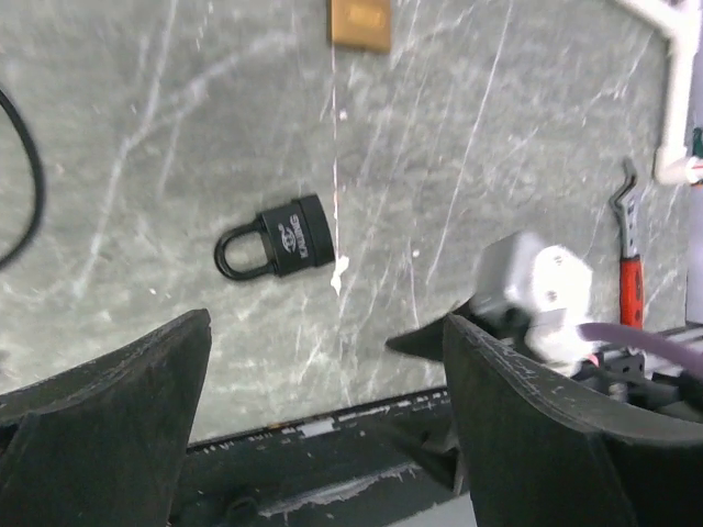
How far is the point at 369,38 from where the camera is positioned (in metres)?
0.394

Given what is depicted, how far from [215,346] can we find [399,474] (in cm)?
22.3

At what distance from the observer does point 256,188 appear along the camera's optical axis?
0.368 metres

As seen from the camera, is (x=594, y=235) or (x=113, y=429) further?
(x=594, y=235)

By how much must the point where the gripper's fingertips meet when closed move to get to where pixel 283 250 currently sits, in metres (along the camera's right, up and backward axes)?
(-0.042, 0.028, -0.206)

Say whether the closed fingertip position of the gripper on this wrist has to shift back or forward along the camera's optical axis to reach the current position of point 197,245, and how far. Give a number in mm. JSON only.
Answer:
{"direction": "forward", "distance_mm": 199}

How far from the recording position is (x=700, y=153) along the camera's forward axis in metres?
0.709

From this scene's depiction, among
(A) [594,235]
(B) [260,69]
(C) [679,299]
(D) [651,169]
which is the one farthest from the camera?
(C) [679,299]

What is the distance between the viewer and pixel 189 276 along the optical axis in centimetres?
34.6

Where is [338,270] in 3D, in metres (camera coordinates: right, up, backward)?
(-0.011, -0.006, -0.410)

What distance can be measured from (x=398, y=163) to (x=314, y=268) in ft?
0.412

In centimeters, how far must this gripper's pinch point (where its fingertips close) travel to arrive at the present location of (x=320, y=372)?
26.9

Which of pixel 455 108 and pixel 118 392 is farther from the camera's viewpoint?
pixel 455 108

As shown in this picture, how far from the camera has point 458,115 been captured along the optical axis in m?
0.466

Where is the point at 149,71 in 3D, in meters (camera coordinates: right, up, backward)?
(-0.139, 0.132, -0.324)

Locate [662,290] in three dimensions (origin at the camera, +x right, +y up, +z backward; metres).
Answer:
(0.447, -0.039, -0.682)

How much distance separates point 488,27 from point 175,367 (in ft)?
1.583

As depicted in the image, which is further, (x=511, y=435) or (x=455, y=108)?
(x=455, y=108)

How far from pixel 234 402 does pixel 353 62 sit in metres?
0.298

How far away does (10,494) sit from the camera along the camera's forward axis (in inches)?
2.38

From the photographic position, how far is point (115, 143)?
0.317 m

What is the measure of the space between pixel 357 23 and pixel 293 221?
17.4cm

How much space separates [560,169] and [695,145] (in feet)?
1.069

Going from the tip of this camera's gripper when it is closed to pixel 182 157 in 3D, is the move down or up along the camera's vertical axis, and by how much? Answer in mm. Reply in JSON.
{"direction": "up", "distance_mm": 95}

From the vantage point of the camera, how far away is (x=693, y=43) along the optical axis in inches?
24.52

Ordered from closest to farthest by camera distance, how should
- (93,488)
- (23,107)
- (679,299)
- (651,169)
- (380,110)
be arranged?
(93,488)
(23,107)
(380,110)
(651,169)
(679,299)

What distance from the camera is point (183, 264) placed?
0.344 meters
